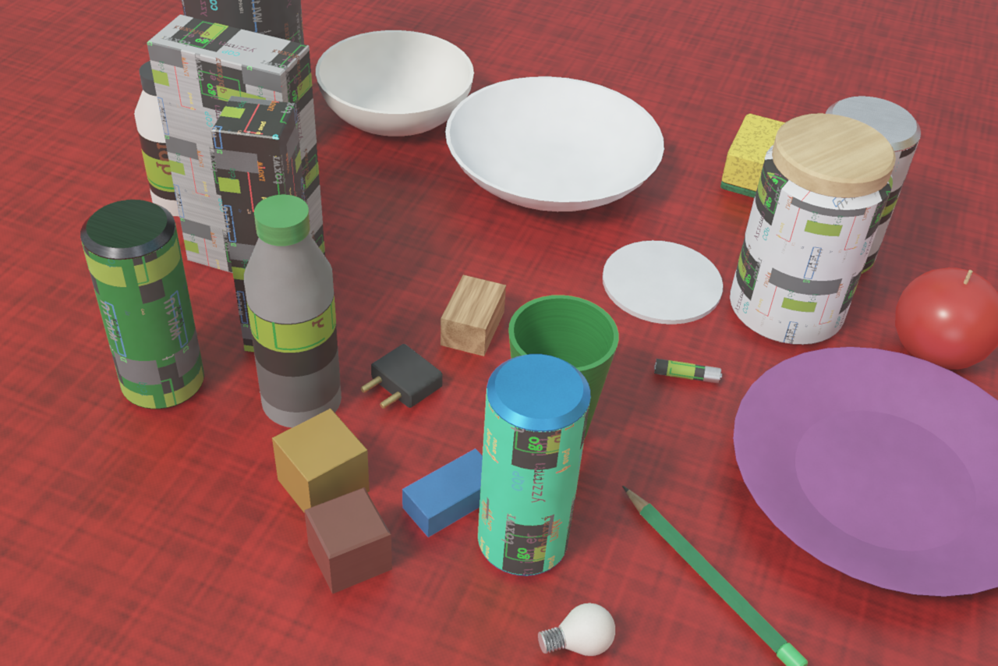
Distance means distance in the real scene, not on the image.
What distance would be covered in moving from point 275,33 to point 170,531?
1.256 ft

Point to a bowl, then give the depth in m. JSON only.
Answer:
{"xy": [554, 143], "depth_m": 0.955}

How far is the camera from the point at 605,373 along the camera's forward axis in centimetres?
67.5

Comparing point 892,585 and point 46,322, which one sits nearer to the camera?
point 892,585

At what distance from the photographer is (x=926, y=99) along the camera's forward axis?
1042 mm

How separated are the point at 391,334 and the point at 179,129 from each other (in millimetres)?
196

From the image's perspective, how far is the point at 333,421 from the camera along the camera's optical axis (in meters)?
0.67

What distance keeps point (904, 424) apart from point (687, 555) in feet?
0.63

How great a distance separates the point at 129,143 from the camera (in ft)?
3.06

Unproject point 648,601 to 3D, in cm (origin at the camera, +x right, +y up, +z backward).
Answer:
(8.5, -15.2, -64.1)

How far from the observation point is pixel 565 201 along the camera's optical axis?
842 millimetres

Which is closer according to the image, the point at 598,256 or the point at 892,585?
the point at 892,585

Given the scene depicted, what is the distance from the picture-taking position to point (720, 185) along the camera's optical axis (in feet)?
3.04

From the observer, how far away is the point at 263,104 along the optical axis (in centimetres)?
66.5

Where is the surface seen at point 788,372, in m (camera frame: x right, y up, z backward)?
(0.192, -0.026, -0.751)

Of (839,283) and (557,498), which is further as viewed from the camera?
(839,283)

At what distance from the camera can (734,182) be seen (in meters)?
0.92

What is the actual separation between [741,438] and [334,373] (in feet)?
0.85

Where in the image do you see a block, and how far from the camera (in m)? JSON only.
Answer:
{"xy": [472, 315], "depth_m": 0.767}
